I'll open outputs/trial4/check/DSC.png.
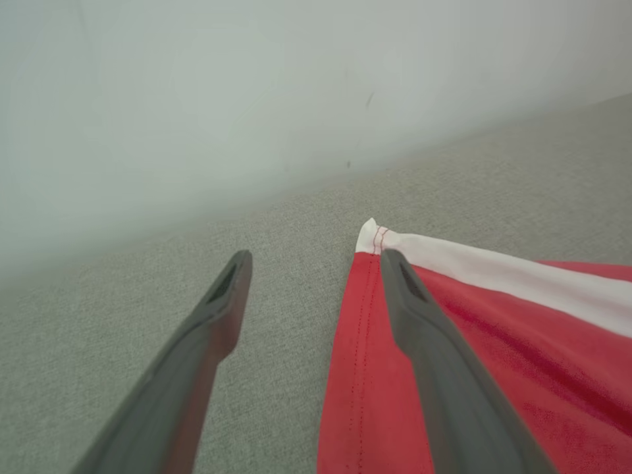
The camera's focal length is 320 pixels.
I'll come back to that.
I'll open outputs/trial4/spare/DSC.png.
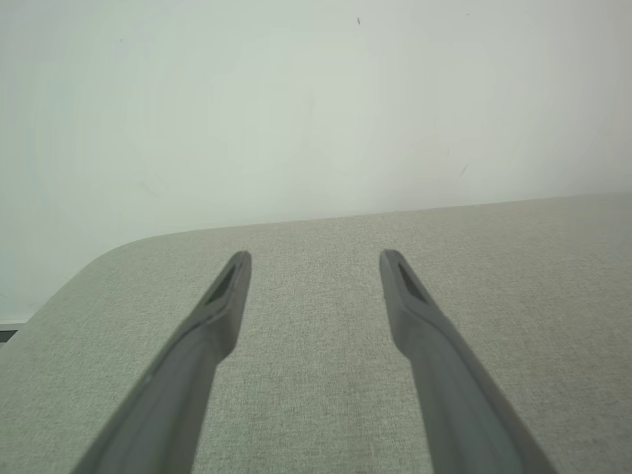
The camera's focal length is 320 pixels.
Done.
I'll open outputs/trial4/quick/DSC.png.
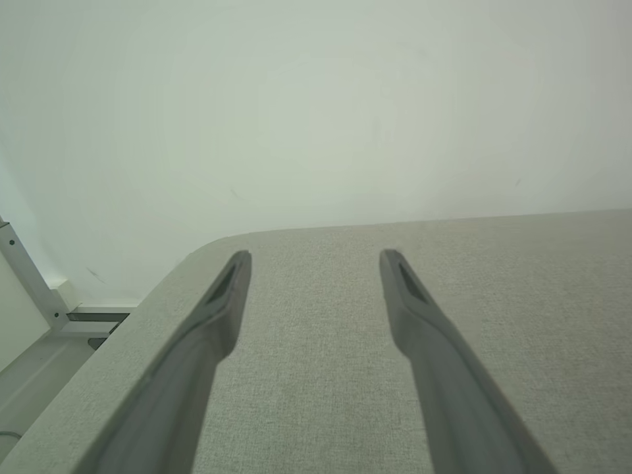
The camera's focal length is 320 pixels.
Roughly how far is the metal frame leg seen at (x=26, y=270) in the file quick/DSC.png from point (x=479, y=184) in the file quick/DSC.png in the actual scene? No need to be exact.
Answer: ~1122 mm.
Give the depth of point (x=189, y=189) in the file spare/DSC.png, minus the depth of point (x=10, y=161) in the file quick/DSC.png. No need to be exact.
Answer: -163 mm.
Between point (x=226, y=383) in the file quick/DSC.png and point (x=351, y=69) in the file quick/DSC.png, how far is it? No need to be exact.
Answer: ~554 mm.
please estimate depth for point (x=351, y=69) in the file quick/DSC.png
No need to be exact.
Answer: ~591 mm.
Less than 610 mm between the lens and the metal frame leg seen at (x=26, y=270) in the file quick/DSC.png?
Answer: No.
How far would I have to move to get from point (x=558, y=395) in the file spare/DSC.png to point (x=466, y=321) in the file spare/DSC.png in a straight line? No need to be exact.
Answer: ~75 mm.
